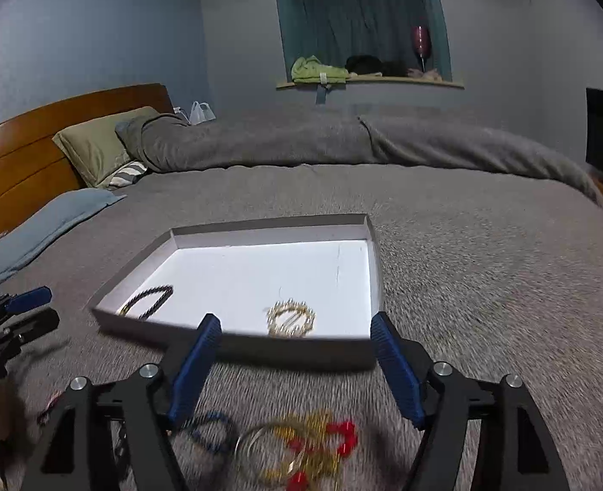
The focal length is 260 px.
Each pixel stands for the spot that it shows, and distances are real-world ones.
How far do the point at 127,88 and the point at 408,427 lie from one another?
1.940m

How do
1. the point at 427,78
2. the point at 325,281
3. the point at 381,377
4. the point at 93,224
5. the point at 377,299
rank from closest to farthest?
the point at 381,377 → the point at 377,299 → the point at 325,281 → the point at 93,224 → the point at 427,78

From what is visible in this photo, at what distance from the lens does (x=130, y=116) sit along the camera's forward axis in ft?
3.608

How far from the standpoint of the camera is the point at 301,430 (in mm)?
130

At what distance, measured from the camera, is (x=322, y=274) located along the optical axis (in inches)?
10.76

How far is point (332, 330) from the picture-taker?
203mm

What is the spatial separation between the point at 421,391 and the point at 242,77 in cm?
258.9

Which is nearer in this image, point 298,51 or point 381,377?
point 381,377

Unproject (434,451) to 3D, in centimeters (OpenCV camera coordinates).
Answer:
(3.2, 4.9, 4.2)

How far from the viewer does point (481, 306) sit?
19.1 cm

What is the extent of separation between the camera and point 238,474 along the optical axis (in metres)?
0.104

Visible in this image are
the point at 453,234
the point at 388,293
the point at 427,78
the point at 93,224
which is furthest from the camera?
the point at 427,78

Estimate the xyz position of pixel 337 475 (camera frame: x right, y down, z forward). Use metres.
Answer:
(0.021, 0.123, 0.100)

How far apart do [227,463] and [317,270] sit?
0.207m

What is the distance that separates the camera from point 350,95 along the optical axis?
6.392 ft

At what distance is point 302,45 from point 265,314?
264.7 centimetres

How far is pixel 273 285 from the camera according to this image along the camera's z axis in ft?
0.883

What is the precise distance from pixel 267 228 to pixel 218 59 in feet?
8.123

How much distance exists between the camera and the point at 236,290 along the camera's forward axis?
270 mm

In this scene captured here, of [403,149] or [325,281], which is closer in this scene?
[325,281]

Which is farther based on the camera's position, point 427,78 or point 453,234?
point 427,78

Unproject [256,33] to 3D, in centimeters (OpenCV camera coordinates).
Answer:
(-38.8, -190.6, 176.7)

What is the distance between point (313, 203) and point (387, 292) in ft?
0.868
